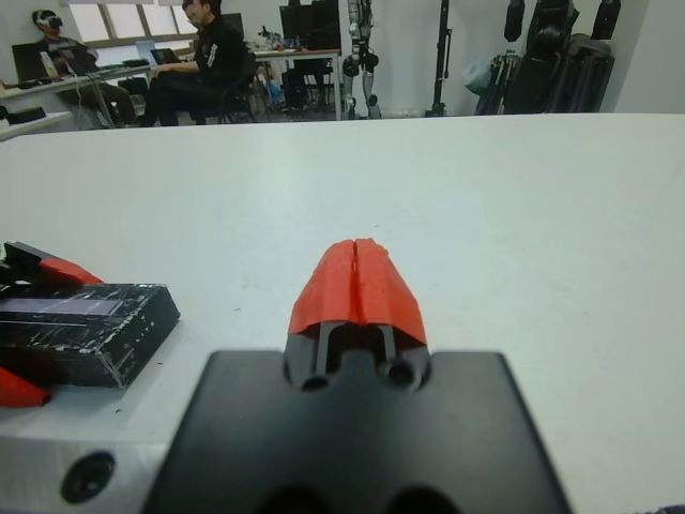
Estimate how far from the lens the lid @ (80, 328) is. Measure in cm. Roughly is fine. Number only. 15
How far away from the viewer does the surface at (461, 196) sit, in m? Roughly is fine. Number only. 0.31
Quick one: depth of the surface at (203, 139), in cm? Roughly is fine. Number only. 55
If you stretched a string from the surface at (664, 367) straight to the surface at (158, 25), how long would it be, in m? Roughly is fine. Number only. 5.04
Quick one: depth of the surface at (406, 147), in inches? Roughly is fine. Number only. 18
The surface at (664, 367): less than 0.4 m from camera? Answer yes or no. yes
